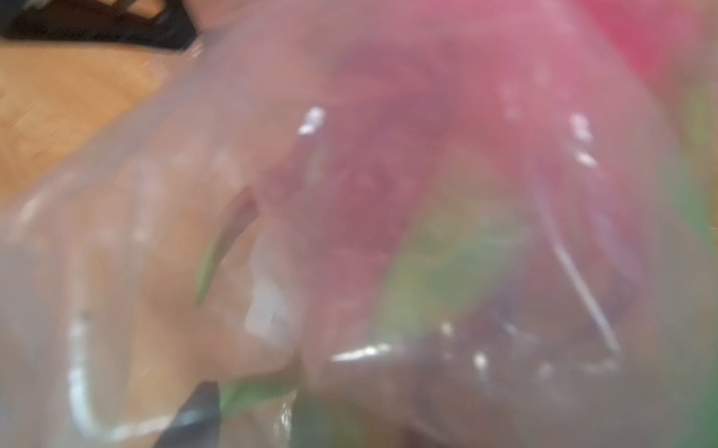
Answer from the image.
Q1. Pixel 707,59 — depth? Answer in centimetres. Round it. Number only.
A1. 21

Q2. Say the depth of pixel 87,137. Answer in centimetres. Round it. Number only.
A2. 20

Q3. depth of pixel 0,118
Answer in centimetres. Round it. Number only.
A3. 21

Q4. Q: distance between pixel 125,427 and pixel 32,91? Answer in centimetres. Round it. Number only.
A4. 21

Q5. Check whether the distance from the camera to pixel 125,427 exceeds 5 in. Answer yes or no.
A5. yes

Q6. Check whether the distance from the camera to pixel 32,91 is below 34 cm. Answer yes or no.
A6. yes

